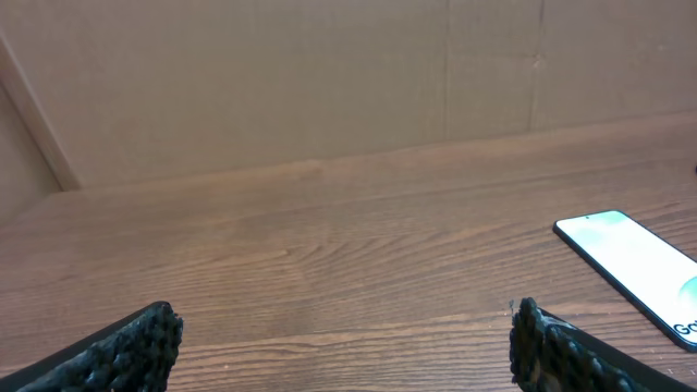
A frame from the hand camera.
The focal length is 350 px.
the spot at pixel x=150, y=352 depth (from camera): 8.4 centimeters
closest to lens, the spot at pixel x=191, y=132 or the spot at pixel x=301, y=195: The spot at pixel x=301, y=195
depth at the spot at pixel x=660, y=328: 26.4 centimeters
the spot at pixel x=500, y=315 or the spot at pixel x=241, y=161 in front: The spot at pixel x=500, y=315
